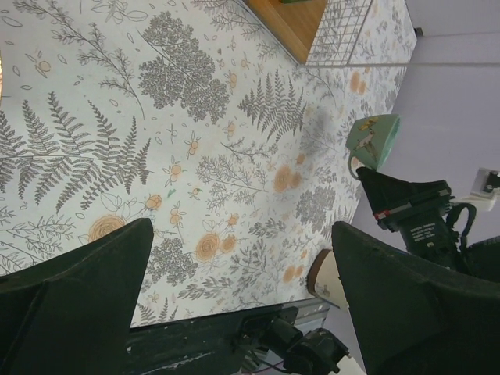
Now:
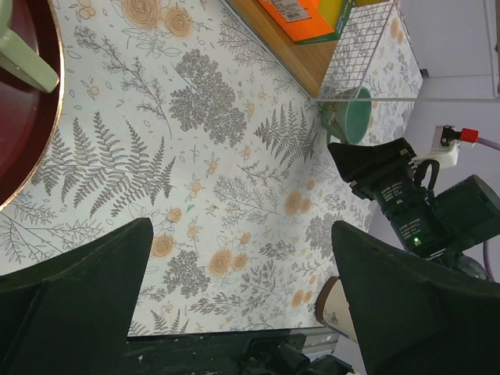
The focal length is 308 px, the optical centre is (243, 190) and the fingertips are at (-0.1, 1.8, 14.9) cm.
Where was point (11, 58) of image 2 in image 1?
out of view
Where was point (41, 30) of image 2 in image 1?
out of view
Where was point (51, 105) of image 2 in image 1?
out of view
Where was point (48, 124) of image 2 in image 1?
out of view
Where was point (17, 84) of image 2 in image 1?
out of view
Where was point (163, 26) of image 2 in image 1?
out of view
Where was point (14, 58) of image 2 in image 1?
out of view
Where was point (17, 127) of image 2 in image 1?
out of view
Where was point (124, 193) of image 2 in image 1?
[94, 183]
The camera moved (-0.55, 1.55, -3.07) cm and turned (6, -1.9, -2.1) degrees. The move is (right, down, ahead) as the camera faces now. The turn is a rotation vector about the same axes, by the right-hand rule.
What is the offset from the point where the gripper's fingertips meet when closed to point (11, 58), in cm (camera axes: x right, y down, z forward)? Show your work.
In image 1: out of view, so can't triangulate
Estimated depth ≈ 17.7 cm
Right of the camera ≈ -13.6 cm
Down from the camera ≈ -7.7 cm
From the fingertips = (right, down, depth) - fingertips = (-13.6, -7.7, 17.7) - (-0.1, 1.8, 14.9) = (-13.5, -9.5, 2.8) cm
Between the fingers? no
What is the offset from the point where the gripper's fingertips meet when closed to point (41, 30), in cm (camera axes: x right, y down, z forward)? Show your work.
In image 1: out of view, so can't triangulate
Estimated depth ≈ 22.7 cm
Right of the camera ≈ -15.2 cm
Down from the camera ≈ -12.0 cm
From the fingertips = (right, down, depth) - fingertips = (-15.2, -12.0, 22.7) - (-0.1, 1.8, 14.9) = (-15.1, -13.8, 7.8) cm
Between the fingers? no
